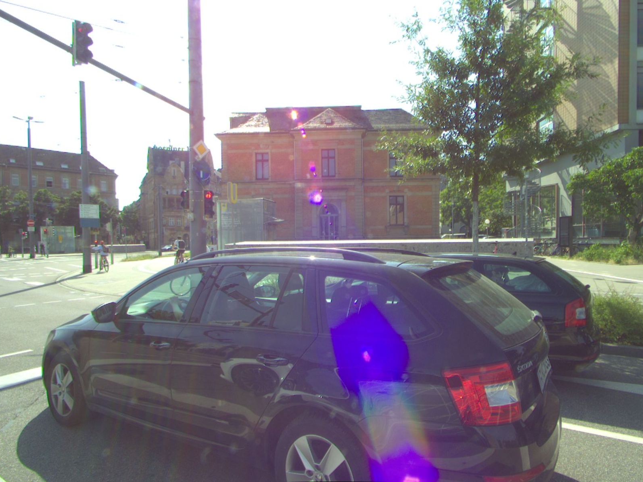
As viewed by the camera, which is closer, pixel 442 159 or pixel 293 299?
pixel 293 299

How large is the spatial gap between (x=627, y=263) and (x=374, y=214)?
20148 mm

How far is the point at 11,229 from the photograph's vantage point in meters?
75.4

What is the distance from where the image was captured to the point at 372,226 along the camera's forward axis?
35.9 m

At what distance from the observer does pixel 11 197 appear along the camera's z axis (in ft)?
248

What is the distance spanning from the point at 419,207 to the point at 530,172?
28288mm

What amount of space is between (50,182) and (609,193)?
9302 cm

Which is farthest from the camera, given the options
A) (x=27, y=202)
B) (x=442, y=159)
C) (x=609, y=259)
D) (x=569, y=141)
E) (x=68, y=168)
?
(x=68, y=168)

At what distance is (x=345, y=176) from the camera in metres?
35.4

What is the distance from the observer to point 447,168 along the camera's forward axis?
818 centimetres

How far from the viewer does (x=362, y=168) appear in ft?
116

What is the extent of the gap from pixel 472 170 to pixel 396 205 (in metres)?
29.2

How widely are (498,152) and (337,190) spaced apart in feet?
95.0

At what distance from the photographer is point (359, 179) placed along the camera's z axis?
116ft

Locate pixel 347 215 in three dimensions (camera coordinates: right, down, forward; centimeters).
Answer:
(238, -218, 3534)

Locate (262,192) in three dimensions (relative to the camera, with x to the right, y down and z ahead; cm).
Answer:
(-545, -431, 3673)

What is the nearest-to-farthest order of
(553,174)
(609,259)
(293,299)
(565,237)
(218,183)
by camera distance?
(293,299)
(609,259)
(565,237)
(553,174)
(218,183)

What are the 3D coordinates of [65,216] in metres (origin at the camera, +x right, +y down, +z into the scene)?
(-46.07, -4.16, 72.89)

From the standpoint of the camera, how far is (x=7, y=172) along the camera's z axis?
75.3 m

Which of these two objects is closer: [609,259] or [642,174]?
[642,174]

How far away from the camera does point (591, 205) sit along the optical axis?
2194 centimetres

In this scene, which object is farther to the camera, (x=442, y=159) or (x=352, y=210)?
(x=352, y=210)

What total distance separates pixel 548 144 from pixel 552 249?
79.9 feet
